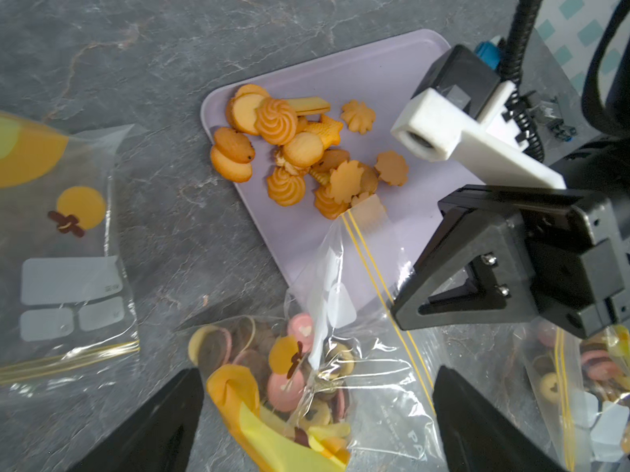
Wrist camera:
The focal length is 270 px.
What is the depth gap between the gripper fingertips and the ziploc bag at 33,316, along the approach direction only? Roughly 0.072 m ahead of the tips.
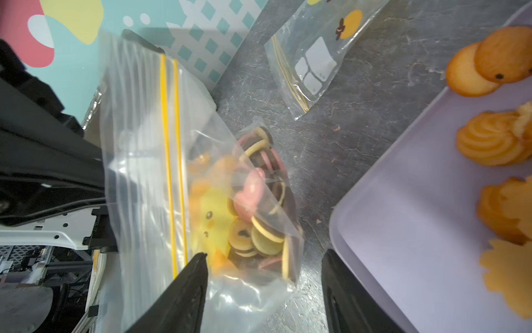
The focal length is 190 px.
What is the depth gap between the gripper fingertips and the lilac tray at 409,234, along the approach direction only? Roughly 0.061 m ahead of the tips.
